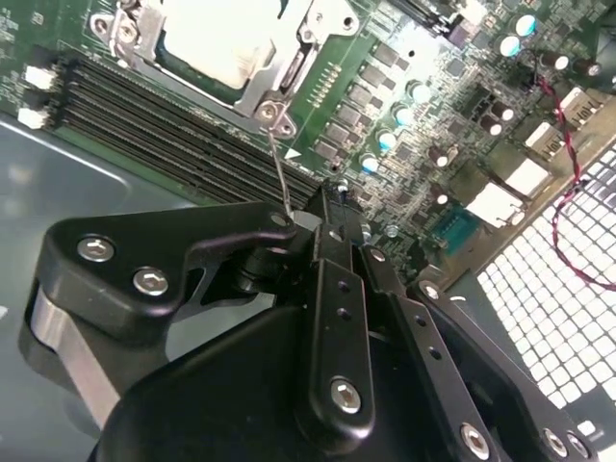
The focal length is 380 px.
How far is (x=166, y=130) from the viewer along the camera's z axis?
19.2cm

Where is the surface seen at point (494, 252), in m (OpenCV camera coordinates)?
(0.094, 0.012, 0.190)

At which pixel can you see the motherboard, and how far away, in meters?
(385, 87), 0.180 meters

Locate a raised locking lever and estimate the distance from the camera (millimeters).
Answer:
(280,173), 198 millimeters

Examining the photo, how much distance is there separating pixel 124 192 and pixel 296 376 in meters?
0.165

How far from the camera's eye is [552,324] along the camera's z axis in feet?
0.482

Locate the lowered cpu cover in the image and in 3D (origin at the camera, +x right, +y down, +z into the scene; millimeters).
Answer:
(294,67), at (-6, -73, 173)

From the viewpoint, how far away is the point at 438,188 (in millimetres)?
204

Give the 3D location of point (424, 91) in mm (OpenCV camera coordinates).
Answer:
(55, -63, 175)

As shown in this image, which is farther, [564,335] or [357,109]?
[357,109]

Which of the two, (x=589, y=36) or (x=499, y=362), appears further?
(x=589, y=36)

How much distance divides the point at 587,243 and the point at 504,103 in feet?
0.245

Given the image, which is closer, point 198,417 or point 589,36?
point 198,417

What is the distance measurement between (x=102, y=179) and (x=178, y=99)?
2.27 inches

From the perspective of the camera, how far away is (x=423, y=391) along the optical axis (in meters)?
0.072

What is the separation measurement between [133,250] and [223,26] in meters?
0.125

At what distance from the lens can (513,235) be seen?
18.4 centimetres

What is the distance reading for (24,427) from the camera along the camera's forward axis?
0.834 feet

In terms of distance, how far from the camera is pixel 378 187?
0.209 metres

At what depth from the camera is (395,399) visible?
75 millimetres
